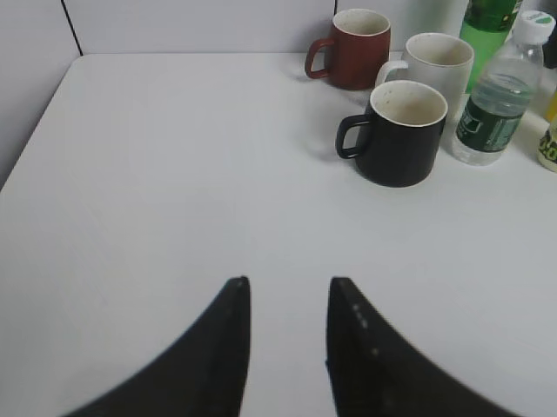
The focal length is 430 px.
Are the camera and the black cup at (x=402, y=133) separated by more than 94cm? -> no
